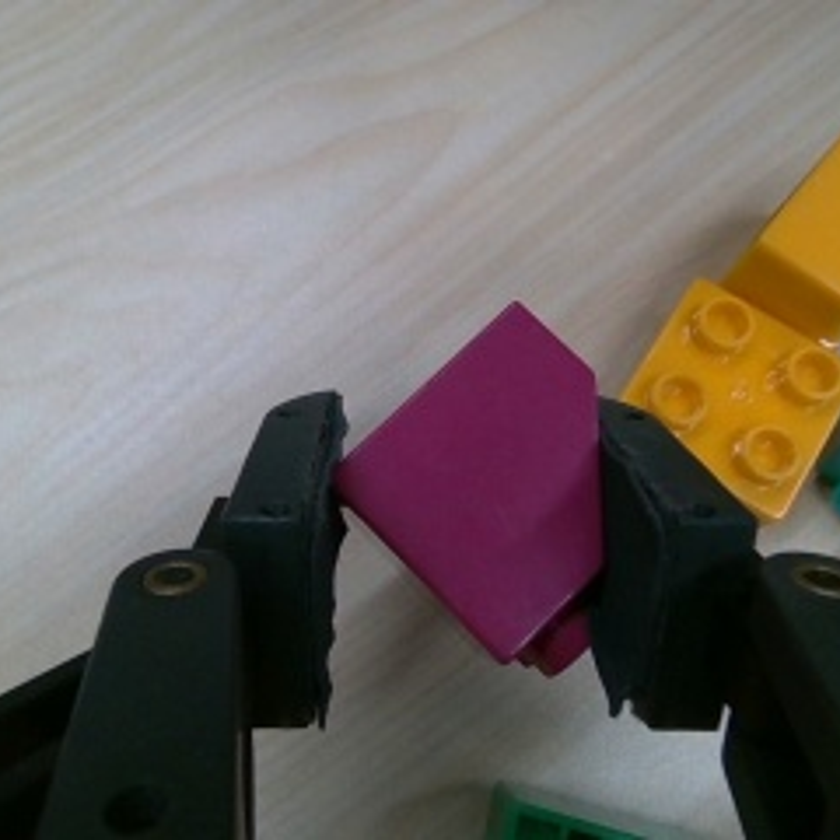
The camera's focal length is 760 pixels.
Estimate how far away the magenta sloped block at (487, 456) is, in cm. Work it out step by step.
True size: about 3.2 cm
Edges: (420, 386), (597, 570)
Size in the image = sqrt((597 - 420)^2 + (570 - 386)^2) = 255 px
Distance = focal length * true size / size in the image = 760 * 3.2 / 255 = 9.5 cm
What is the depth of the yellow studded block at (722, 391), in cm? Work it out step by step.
True size: about 3.1 cm
Edges: (651, 350), (820, 448)
Size in the image = sqrt((820 - 651)^2 + (448 - 350)^2) = 195 px
Distance = focal length * true size / size in the image = 760 * 3.1 / 195 = 12.1 cm
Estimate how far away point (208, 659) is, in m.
0.06
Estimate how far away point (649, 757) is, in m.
0.13
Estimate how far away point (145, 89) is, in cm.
17.0
